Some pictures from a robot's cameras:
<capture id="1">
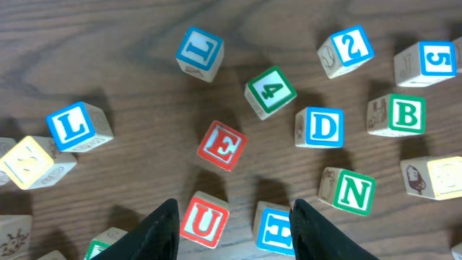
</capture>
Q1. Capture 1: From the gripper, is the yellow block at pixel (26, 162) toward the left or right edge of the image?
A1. left

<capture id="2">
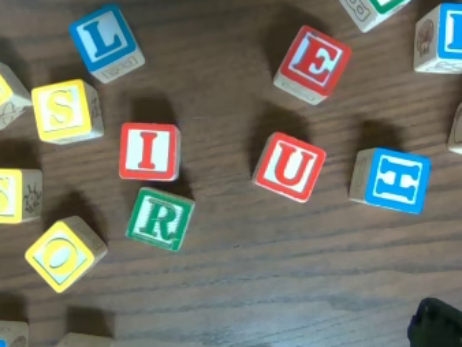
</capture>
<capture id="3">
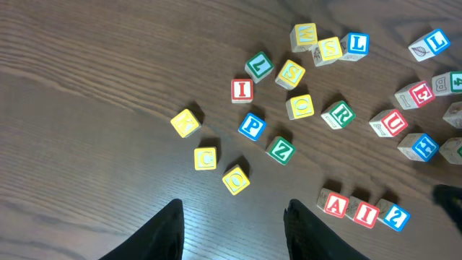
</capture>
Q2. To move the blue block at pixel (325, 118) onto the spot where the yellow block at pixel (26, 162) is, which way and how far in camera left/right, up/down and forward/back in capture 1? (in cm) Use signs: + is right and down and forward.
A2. (-22.6, 3.3, -1.2)

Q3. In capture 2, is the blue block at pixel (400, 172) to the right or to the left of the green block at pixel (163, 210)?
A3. right

